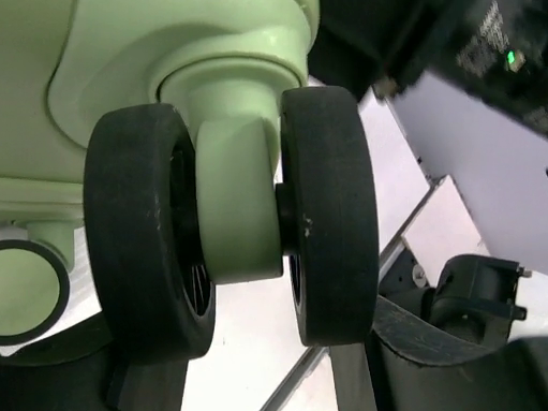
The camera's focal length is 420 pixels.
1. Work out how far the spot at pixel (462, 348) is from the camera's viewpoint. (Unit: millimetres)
79 mm
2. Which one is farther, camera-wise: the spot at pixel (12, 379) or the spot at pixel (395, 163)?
the spot at pixel (395, 163)
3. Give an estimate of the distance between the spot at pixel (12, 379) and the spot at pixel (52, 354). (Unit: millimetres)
18 mm
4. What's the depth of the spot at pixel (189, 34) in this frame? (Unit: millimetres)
101 mm
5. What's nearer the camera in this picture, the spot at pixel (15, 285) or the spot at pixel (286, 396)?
the spot at pixel (15, 285)
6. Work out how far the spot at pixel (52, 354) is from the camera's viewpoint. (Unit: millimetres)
84 mm
